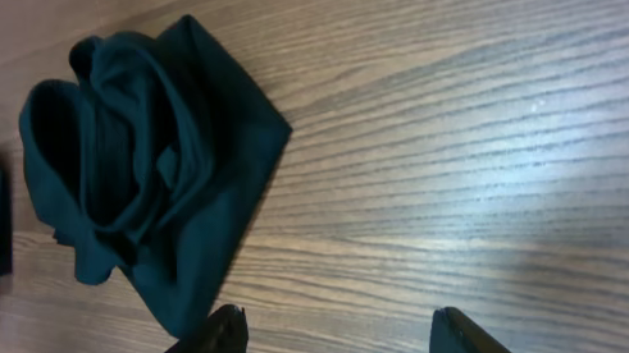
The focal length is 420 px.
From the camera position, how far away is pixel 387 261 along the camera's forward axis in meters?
0.277

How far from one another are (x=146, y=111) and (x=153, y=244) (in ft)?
0.371

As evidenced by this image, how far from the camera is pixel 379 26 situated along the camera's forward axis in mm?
285

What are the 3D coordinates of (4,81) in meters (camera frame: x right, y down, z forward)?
(-0.384, -0.119, 0.532)

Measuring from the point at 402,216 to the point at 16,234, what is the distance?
0.476 meters

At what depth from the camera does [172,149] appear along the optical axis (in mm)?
328

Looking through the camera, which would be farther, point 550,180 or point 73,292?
point 73,292

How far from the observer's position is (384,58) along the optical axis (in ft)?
0.926

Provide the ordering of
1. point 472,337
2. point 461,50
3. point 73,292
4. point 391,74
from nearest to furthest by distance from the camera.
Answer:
point 472,337 < point 461,50 < point 391,74 < point 73,292

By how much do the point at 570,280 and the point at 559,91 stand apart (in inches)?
4.22

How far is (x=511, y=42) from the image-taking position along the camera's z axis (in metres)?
0.242

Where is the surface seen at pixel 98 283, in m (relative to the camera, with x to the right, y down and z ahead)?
(-0.214, 0.106, 0.423)

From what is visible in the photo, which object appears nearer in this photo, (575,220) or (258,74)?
(575,220)

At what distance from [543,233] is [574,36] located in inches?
4.46

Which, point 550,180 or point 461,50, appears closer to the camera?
point 550,180

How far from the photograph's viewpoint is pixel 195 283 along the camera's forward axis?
34.6 centimetres

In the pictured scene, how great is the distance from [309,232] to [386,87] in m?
0.118

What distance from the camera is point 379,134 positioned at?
28.3 cm

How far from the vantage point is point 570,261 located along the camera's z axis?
223 mm

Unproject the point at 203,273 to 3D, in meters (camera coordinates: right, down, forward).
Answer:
(-0.090, 0.079, 0.344)

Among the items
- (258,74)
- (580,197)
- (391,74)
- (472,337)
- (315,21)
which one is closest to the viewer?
(472,337)

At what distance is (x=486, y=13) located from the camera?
9.83 inches

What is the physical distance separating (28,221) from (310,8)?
416mm
